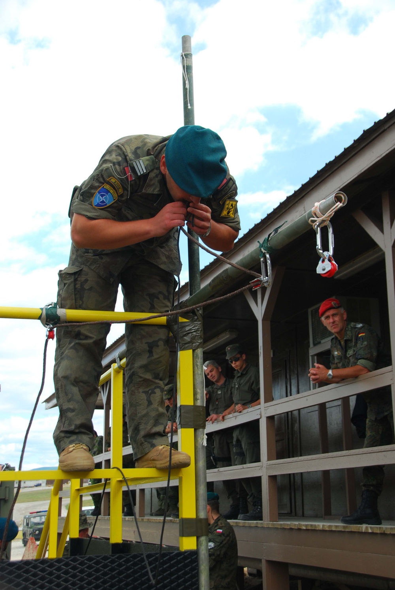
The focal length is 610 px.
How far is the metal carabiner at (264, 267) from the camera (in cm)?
241.8
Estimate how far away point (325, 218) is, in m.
2.219
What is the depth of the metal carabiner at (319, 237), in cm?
219.9
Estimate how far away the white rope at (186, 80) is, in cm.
303.9
